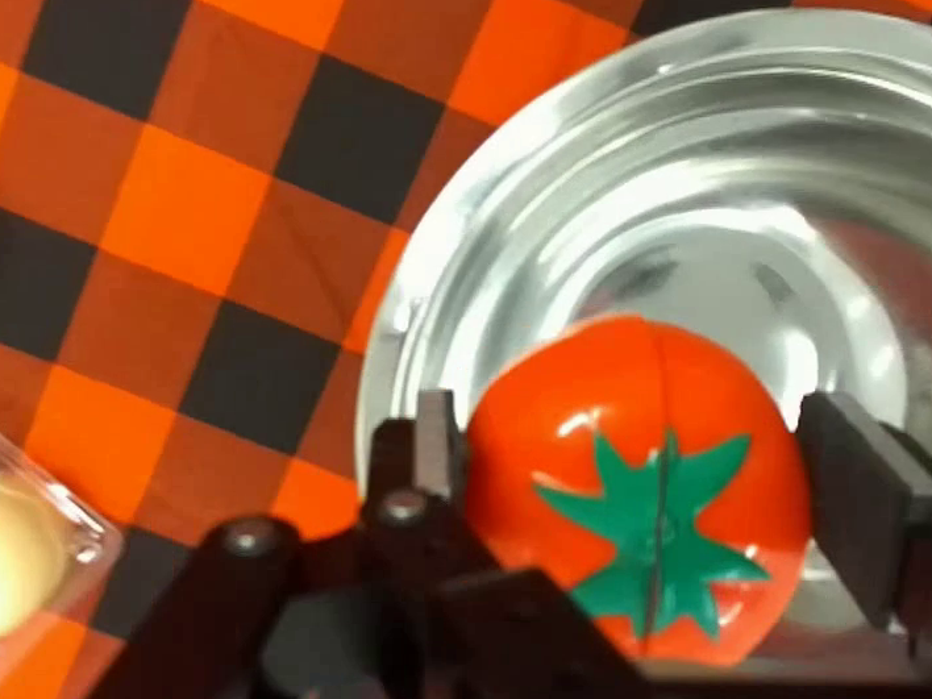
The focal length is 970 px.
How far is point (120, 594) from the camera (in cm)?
31.9
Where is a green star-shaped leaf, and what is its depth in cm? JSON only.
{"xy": [641, 514], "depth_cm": 14.6}
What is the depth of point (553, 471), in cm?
15.0
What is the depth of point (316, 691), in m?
0.119
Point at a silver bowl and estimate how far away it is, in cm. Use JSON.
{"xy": [806, 182], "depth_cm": 26.5}
